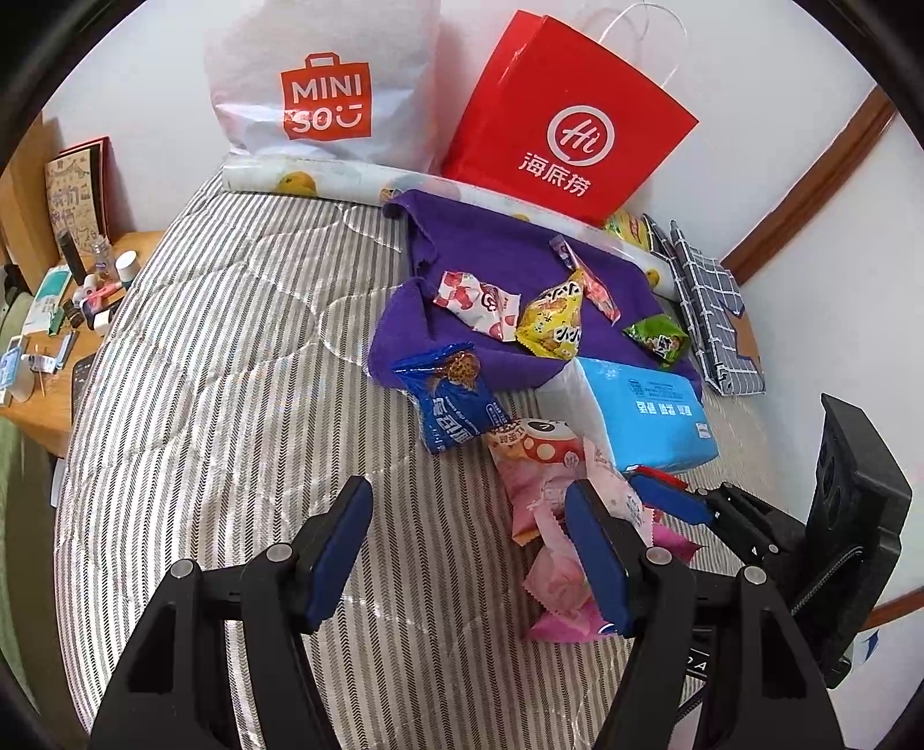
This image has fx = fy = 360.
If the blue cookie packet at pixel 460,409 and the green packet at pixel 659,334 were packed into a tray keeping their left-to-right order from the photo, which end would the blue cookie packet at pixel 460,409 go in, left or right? left
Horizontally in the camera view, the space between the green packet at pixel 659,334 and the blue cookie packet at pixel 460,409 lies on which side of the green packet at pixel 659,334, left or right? left
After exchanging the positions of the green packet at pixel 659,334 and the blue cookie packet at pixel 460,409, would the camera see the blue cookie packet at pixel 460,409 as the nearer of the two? no
